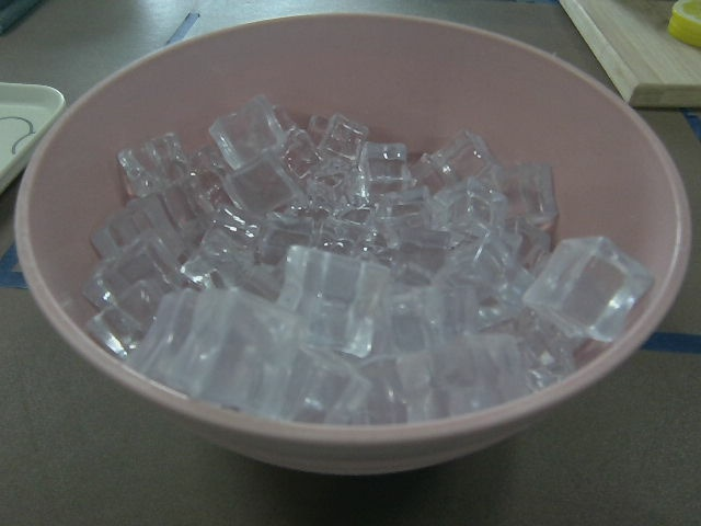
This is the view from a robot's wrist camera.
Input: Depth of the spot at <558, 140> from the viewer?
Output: 20.7 cm
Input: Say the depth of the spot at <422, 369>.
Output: 12.3 cm
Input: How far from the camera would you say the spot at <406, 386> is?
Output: 12.3 cm
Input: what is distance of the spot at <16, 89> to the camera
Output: 35.2 cm
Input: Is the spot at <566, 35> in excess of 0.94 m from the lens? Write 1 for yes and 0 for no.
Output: 0
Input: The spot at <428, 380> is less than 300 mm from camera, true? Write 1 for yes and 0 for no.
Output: 1
